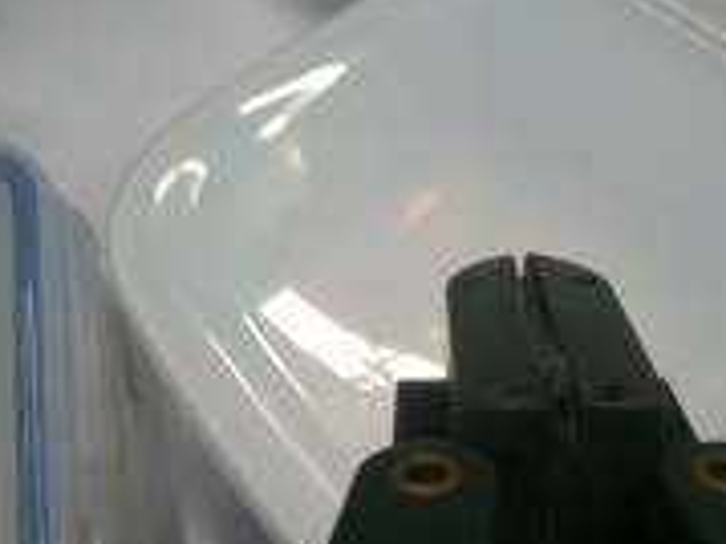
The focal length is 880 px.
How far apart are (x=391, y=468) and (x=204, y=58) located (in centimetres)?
22.9

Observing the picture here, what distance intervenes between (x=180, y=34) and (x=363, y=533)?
0.251m

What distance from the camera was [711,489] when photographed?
6.7 cm

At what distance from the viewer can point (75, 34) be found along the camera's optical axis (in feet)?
0.991

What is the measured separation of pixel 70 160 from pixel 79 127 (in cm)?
1.3

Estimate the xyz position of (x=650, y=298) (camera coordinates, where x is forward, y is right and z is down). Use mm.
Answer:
(192, 65, 6)

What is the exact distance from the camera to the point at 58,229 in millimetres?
167

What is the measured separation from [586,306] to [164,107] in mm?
203

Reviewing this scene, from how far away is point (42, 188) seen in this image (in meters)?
0.171

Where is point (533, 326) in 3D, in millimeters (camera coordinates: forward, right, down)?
(95, 19, 6)

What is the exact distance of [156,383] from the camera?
22.1cm

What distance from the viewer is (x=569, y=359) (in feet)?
0.279

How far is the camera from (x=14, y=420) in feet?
0.468

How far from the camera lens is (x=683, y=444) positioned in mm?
74

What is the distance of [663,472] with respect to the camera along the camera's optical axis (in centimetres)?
7.0

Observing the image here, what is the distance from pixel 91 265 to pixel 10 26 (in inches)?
6.94

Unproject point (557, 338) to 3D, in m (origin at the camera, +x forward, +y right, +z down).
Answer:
(0.090, 0.020, 0.007)
